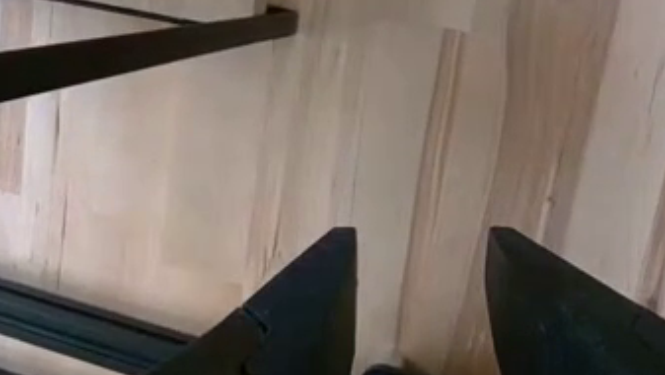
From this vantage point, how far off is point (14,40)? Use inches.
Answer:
13.2 in
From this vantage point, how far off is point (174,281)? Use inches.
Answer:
13.2 in
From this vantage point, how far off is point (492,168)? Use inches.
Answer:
10.7 in
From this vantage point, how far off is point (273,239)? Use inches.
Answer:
12.3 in
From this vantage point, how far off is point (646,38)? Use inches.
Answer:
9.6 in
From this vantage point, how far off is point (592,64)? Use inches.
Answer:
9.9 in
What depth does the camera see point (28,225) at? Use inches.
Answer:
14.1 in
